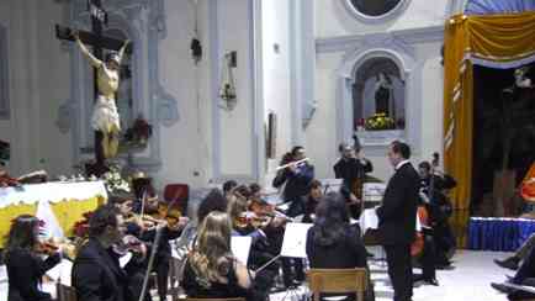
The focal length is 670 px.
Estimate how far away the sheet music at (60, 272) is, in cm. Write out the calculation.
Endpoints: (45, 274), (71, 274)
Actual size: about 20.8 cm
Apparent size = 71 - 45 = 26 px
Depth = focal length * actual size / apparent size = 670 * 20.8 / 26 = 536.0 cm
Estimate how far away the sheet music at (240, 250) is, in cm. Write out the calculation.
Endpoints: (245, 235), (245, 265)
Actual size: about 23.7 cm
Apparent size = 265 - 235 = 30 px
Depth = focal length * actual size / apparent size = 670 * 23.7 / 30 = 529.3 cm
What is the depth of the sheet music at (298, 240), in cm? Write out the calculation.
Endpoints: (299, 222), (293, 257)
Actual size: about 33.7 cm
Apparent size = sqrt((299 - 293)^2 + (257 - 222)^2) = 36 px
Depth = focal length * actual size / apparent size = 670 * 33.7 / 36 = 627.2 cm
